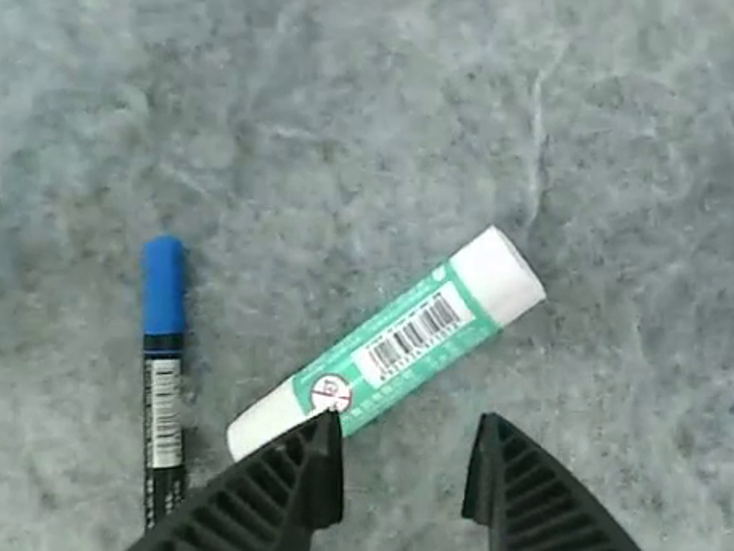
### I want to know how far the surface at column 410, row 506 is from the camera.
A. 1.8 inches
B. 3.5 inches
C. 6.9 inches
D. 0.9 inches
C.

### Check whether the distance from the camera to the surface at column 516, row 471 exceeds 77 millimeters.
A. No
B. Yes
B.

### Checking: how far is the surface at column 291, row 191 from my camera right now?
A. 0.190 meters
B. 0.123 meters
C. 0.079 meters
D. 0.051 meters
A.

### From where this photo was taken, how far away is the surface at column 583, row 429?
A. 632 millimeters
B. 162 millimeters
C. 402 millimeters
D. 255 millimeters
B.

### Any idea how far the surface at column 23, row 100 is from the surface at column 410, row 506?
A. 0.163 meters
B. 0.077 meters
A.

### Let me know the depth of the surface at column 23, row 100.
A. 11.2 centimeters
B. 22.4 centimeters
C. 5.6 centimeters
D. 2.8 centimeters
B.

